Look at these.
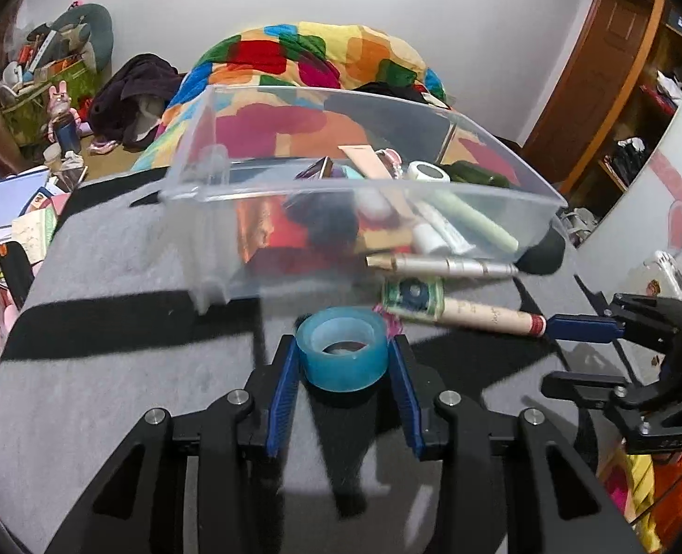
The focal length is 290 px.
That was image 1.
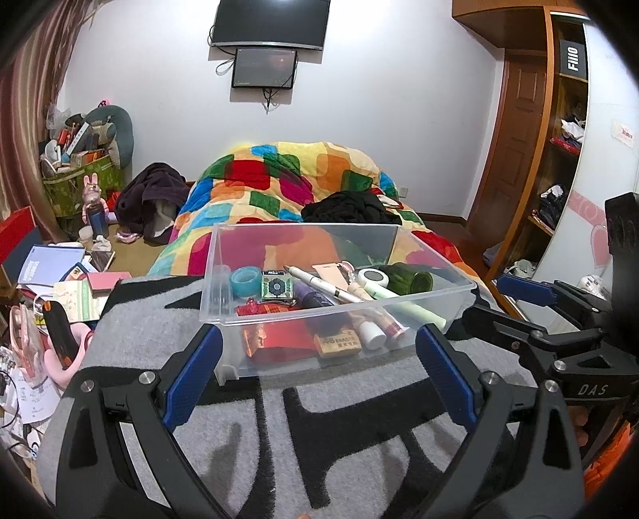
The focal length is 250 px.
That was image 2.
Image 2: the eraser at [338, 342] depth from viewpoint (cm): 19
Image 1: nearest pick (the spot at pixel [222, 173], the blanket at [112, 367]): blanket at [112, 367]
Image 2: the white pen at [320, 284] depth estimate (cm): 27
